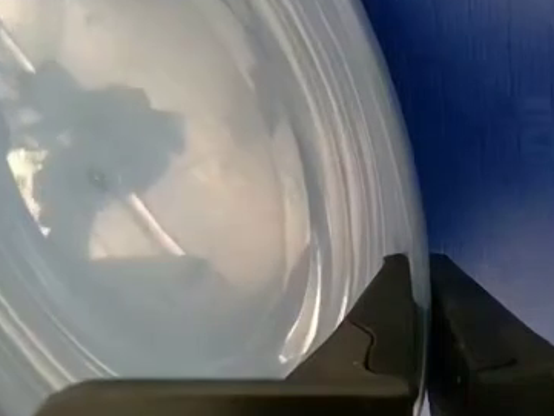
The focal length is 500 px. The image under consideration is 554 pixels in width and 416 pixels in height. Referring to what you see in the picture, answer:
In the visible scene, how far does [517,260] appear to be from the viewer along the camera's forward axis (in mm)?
121

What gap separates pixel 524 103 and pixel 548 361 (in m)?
0.070

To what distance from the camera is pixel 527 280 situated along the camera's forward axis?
4.79 inches

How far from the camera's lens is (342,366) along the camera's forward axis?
6.1 centimetres

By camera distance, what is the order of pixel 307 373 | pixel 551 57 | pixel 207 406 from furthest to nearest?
pixel 551 57
pixel 307 373
pixel 207 406

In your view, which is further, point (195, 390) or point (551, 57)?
point (551, 57)

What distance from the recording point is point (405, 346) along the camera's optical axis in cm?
6.5

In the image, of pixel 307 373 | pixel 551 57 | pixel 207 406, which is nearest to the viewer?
pixel 207 406

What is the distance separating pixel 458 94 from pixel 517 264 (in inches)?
1.84

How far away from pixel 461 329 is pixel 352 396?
41 millimetres

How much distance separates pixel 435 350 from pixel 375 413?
51 millimetres

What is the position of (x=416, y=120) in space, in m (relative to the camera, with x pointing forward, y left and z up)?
(0.124, -0.036, 0.022)

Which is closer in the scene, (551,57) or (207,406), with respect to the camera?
(207,406)

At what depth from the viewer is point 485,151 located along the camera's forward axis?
0.116m

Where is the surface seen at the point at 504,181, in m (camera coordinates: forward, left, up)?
(0.116, -0.056, 0.006)

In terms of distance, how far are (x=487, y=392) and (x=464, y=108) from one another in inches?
3.04

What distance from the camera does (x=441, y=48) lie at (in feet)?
0.373

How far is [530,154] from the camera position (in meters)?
0.111

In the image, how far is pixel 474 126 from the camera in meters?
0.116

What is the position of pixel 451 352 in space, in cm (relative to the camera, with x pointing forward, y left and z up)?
(7.1, -2.6, -2.1)

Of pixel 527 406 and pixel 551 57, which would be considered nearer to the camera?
pixel 527 406

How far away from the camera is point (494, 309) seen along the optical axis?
75 mm

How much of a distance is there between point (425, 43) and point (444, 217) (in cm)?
4.5
